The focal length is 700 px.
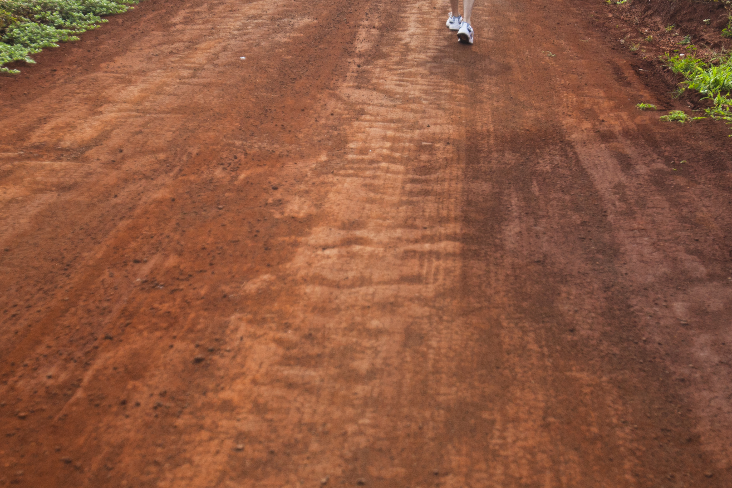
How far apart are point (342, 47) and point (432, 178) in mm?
2754

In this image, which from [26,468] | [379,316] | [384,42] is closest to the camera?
[26,468]

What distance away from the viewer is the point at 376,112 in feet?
17.5

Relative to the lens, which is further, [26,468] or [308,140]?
[308,140]

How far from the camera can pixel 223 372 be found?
2.95 meters

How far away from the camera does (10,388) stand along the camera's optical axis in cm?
282

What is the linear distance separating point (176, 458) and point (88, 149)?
2.75 meters

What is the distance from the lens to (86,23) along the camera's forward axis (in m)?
7.05

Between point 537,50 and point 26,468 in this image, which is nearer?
point 26,468

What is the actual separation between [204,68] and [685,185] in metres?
4.00

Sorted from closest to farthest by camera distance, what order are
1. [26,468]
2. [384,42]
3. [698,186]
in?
[26,468]
[698,186]
[384,42]

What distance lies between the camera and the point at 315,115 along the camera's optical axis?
17.2ft

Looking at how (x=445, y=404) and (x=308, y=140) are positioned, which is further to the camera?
(x=308, y=140)

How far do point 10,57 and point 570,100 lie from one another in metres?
4.87

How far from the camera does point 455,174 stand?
178 inches

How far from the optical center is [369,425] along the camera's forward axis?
2.75 m

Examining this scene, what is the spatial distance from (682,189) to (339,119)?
2397 millimetres

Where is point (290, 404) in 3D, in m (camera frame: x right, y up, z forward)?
(-0.30, -0.63, 2.82)

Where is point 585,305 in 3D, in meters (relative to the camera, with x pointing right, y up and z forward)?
(1.07, -0.29, 3.45)

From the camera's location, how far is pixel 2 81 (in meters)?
5.68

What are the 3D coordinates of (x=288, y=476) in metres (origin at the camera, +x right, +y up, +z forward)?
(-0.28, -0.82, 2.55)

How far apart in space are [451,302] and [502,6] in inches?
228

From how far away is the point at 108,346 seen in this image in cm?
306
